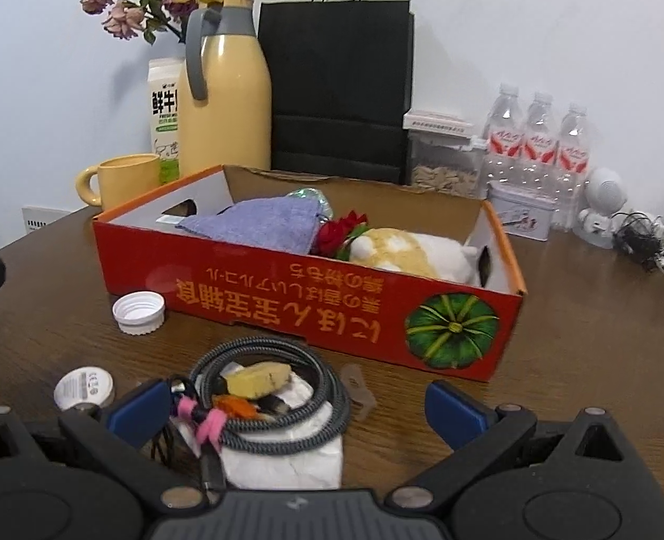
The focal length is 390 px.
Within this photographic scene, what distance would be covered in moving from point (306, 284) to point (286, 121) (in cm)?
44.0

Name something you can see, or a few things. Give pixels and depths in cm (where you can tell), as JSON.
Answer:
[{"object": "yellow-and-white plush toy", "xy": [409, 246], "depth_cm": 30.9}, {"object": "red flower", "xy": [340, 234], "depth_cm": 33.5}, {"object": "pink tie", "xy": [217, 425]}, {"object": "box", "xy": [298, 299], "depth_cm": 25.6}, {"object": "coiled grey cable", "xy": [272, 399]}, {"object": "cap", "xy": [139, 312], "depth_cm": 26.5}]

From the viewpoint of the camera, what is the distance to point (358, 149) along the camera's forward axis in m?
0.586

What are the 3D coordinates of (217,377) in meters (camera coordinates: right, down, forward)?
(-0.066, 0.062, 0.214)

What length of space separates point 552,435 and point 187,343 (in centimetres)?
24.3

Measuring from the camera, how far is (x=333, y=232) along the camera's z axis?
339mm

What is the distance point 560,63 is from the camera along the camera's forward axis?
52.7 cm

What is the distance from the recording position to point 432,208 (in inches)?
16.98

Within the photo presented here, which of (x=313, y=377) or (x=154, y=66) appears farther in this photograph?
(x=154, y=66)

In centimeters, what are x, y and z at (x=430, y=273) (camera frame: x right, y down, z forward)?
(7.3, 0.2, 28.4)

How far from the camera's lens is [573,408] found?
0.226 m

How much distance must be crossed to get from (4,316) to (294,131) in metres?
0.495

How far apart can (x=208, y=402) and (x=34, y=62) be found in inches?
48.75

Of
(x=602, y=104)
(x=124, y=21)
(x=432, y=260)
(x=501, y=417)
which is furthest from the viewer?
(x=602, y=104)

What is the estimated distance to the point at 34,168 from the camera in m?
0.960

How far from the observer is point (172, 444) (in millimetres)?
181

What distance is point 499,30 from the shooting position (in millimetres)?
538

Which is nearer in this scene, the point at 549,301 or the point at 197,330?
the point at 197,330
